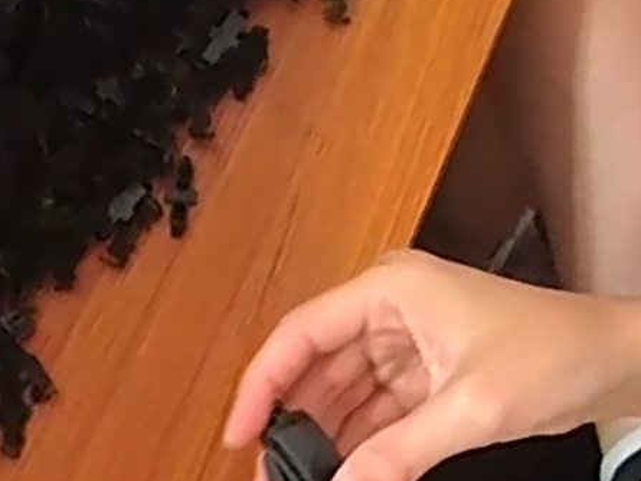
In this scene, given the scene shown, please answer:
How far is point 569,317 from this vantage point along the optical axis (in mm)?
325

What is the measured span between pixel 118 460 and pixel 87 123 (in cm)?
14.2

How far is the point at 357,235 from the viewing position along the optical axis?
44.7 centimetres

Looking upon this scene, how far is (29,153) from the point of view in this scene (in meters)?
0.424

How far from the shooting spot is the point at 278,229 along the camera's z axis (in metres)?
0.450

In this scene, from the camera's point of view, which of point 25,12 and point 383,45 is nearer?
point 25,12

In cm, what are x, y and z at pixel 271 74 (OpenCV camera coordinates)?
(-2.3, -7.6, 46.9)

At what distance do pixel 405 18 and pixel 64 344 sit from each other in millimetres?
212

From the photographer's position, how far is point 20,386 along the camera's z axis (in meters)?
0.428

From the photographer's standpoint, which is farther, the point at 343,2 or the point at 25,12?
the point at 343,2

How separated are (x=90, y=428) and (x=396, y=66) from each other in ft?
0.681

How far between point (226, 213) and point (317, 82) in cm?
7.3

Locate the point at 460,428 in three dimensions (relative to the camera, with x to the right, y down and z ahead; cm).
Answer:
(4.0, 5.4, 30.7)

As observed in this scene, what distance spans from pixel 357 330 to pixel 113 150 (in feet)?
0.544

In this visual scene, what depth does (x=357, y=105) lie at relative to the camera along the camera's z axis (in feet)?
1.518

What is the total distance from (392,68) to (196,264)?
0.411 feet

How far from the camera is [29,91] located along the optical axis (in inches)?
16.77

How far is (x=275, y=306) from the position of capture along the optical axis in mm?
440

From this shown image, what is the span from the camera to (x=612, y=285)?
0.582 metres

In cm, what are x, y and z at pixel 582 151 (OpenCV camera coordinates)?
(13.9, -4.8, 55.7)
